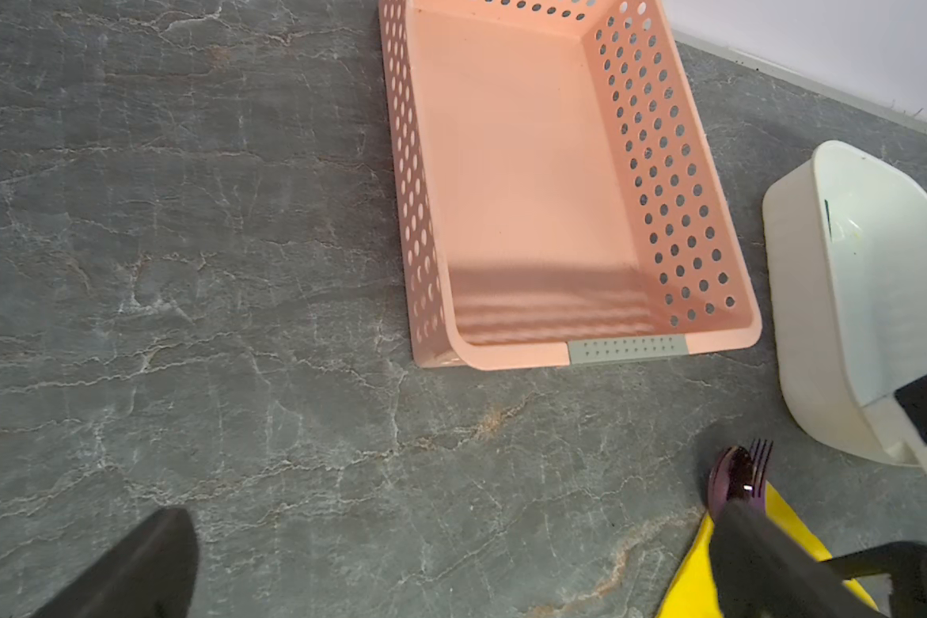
Q1. Along the direction of approach, how far does the pink perforated basket at 572,255 lie ahead of the tips in m? Format: JSON
A1. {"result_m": 0.284}

Q2. Checking alignment with the pink perforated basket at 572,255: does the arm go left or right? Format: JSON
A2. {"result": "right"}

